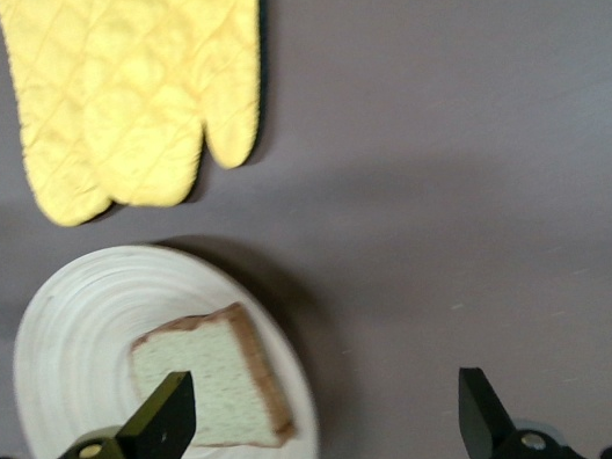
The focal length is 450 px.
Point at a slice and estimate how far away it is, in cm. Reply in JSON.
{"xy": [241, 403], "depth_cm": 36.3}
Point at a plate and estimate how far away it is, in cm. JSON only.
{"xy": [115, 293], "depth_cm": 39.4}
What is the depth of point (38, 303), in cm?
40.7
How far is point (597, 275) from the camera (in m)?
0.307
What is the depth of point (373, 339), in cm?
36.2
